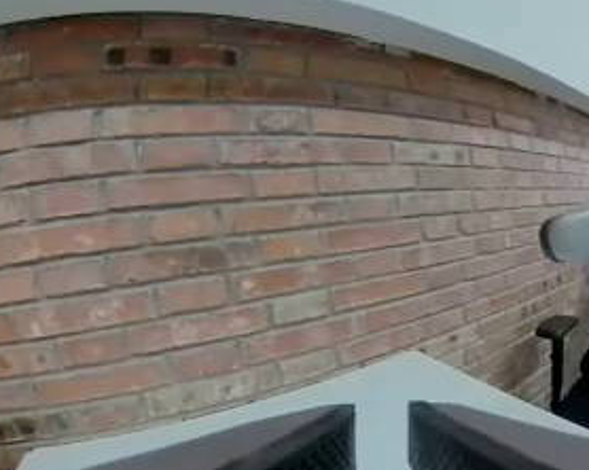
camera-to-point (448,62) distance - 69.5 cm
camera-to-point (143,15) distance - 49.9 cm
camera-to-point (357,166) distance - 62.3 cm
